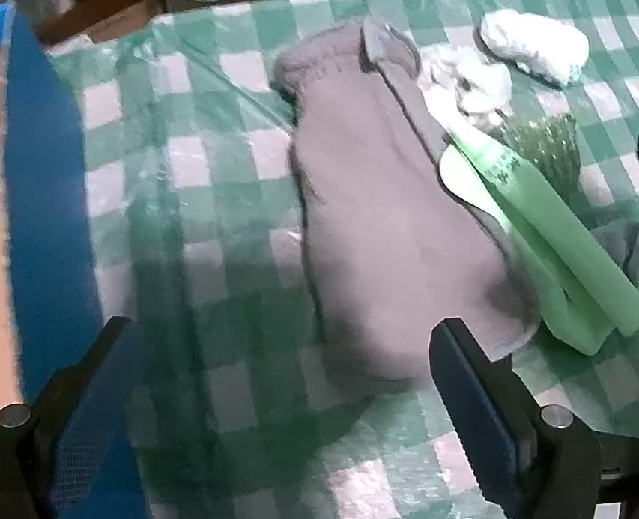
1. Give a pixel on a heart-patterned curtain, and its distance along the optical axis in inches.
I don't see the heart-patterned curtain anywhere in the frame.
2. How far is the green checked tablecloth at <228, 445> from where the picture was taken?
8.5in
3. Between the spot at pixel <374, 504> and the spot at pixel <369, 28>, what's the distance?
10.4in
